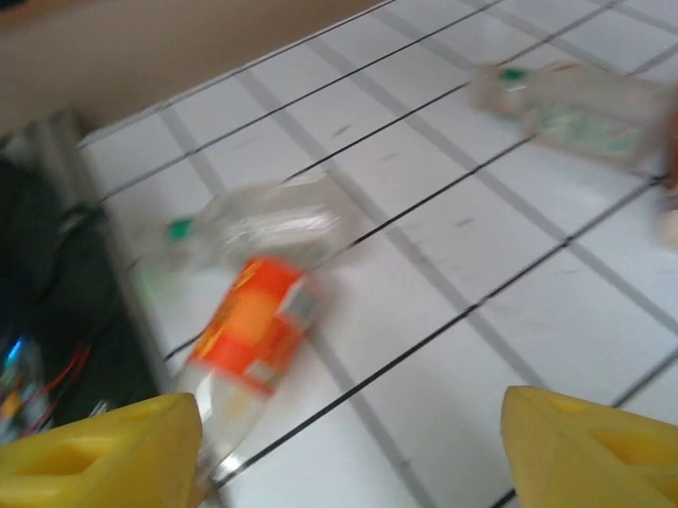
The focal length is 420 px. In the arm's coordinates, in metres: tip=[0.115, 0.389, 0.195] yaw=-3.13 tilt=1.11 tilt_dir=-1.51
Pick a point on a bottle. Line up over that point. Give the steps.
Bottle: pixel (236, 365)
Going straight down, the gripper lands at: (384, 507)
Gap right in the image: about -0.078 m
Gap up in the image: about 0.068 m
Image right, in the arm's axes = (cos(yaw), sin(yaw)) = (cos(-3.13), sin(-3.13)) = (-1.000, -0.012)
Image up, in the arm's axes = (-sin(yaw), cos(yaw)) = (0.012, -1.000)
Move = gap right * image right + gap up * image up = -0.078 * (-1.000, -0.012) + 0.068 * (0.012, -1.000) = (0.079, -0.067) m
Goal = tip + move = (0.115, 0.389) + (0.079, -0.067) = (0.194, 0.322) m
Length of the move = sqrt(0.079^2 + (-0.067)^2) = 0.104 m
Already lined up (within 0.02 m)? 0.104 >= 0.02, so no
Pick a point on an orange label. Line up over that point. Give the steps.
Orange label: pixel (252, 336)
Going straight down, the gripper lands at: (384, 507)
Gap right in the image: about -0.069 m
Gap up in the image: about 0.084 m
Image right, in the arm's axes = (cos(yaw), sin(yaw)) = (cos(-3.13), sin(-3.13)) = (-1.000, -0.012)
Image up, in the arm's axes = (-sin(yaw), cos(yaw)) = (0.012, -1.000)
Move = gap right * image right + gap up * image up = -0.069 * (-1.000, -0.012) + 0.084 * (0.012, -1.000) = (0.070, -0.083) m
Goal = tip + move = (0.115, 0.389) + (0.070, -0.083) = (0.185, 0.306) m
Length of the move = sqrt(0.070^2 + (-0.083)^2) = 0.109 m
Already lined up (within 0.02 m)? 0.109 >= 0.02, so no
